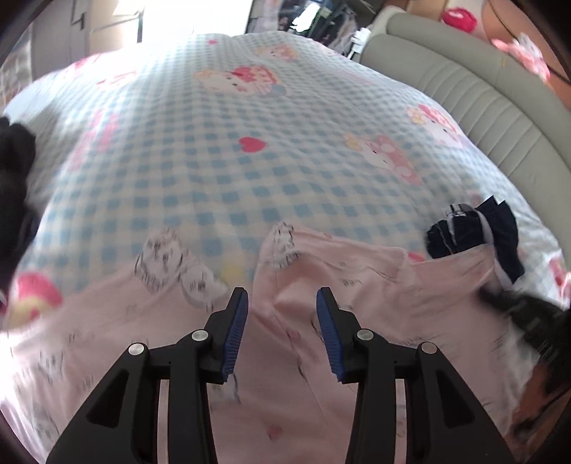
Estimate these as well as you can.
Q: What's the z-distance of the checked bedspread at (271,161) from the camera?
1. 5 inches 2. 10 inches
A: 2
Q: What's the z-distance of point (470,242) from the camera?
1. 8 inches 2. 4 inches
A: 1
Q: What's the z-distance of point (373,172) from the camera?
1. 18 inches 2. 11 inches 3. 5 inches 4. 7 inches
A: 2
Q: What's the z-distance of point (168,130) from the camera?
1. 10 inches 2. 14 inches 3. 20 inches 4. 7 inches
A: 1
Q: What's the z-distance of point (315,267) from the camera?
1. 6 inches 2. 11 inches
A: 1
